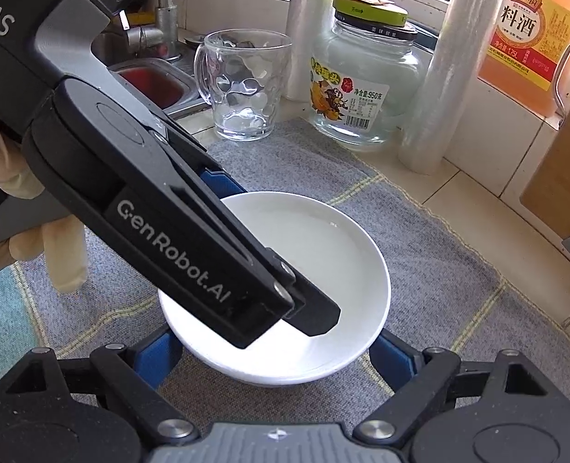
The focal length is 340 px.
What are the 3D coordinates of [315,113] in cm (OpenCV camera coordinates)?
(3.2, -12.3, 34.2)

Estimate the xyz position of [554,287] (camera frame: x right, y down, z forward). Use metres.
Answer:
(0.258, 0.049, 0.250)

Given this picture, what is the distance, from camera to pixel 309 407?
16.4 cm

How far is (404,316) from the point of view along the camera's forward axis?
0.688 ft

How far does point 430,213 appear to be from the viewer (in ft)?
0.937

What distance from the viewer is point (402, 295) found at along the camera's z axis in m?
0.220

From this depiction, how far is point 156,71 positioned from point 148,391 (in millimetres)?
498

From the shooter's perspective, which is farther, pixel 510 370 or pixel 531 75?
pixel 531 75

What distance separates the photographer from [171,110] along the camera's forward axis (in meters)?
0.344

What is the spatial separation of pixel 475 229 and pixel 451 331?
0.122 meters

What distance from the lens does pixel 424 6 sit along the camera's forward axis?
381 millimetres

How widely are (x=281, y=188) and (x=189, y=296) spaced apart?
0.706 ft

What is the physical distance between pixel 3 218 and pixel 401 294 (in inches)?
8.95

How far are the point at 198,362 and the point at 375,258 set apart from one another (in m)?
0.108

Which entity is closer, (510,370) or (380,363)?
(510,370)

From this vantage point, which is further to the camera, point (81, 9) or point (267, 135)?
point (267, 135)

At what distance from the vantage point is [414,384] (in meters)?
0.074

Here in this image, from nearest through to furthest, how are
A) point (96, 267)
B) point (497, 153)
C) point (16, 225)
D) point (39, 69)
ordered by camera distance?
point (39, 69)
point (16, 225)
point (96, 267)
point (497, 153)

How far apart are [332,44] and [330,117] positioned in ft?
0.243

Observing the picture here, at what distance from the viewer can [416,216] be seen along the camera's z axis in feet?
0.898

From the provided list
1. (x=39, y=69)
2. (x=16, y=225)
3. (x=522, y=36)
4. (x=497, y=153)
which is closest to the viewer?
(x=39, y=69)

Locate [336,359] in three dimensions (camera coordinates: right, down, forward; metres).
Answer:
(0.021, 0.050, 0.127)

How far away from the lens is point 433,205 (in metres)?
0.300
